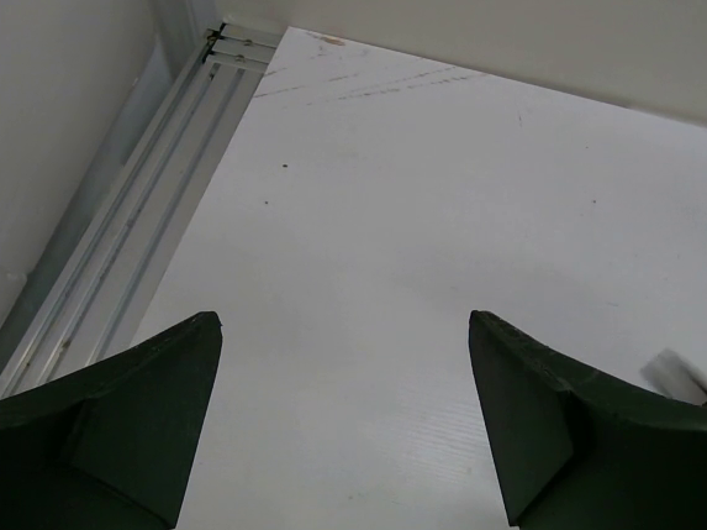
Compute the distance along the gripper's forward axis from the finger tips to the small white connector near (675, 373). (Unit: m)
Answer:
roughly 0.11 m
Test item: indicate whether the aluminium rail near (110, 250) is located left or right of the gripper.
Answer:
left
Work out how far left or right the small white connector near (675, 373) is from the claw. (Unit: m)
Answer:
0.28 m right
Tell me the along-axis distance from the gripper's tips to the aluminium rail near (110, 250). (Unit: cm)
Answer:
roughly 21 cm
